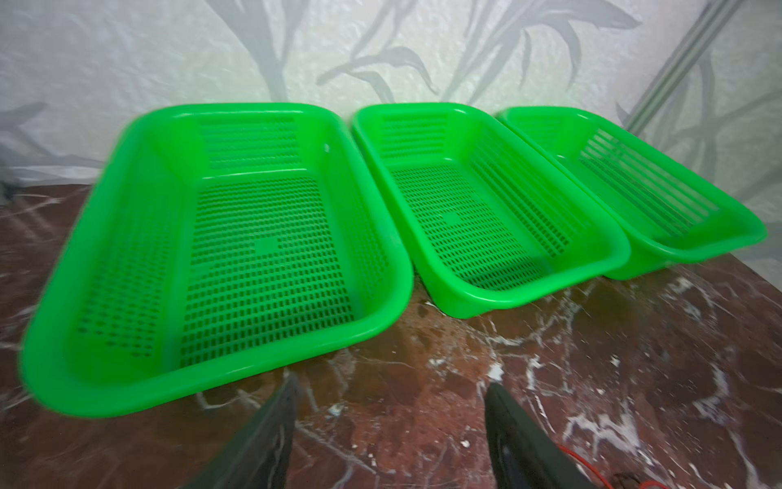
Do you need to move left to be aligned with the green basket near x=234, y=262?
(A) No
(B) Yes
B
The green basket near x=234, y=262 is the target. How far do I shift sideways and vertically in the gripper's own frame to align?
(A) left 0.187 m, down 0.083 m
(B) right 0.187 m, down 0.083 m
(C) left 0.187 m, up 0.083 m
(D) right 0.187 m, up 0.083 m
A
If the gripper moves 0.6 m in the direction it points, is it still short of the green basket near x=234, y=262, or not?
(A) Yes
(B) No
B
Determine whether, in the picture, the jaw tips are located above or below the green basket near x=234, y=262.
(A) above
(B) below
B
